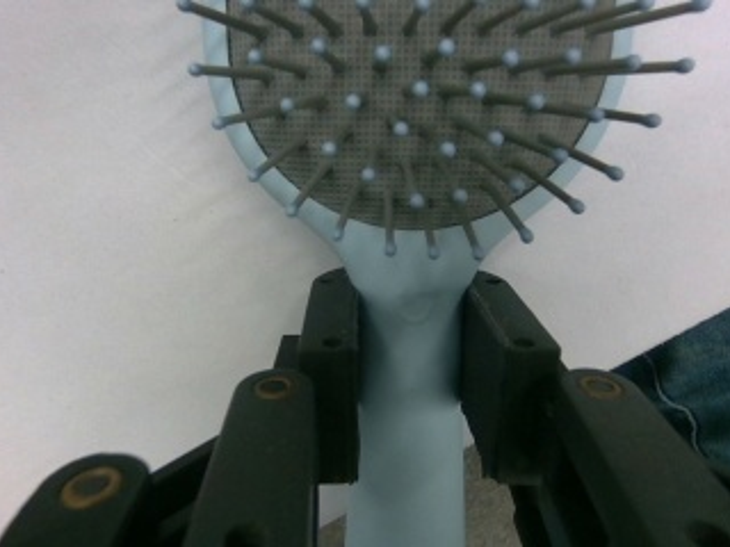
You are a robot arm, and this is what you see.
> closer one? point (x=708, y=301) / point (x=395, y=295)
Point (x=395, y=295).
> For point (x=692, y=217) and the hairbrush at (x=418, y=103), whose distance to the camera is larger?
Probably point (x=692, y=217).
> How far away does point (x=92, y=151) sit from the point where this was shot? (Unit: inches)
Roughly 4.0 inches.
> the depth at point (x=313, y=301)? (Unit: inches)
I'd estimate 3.4 inches.
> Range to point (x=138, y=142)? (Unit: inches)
I'd estimate 4.0 inches.
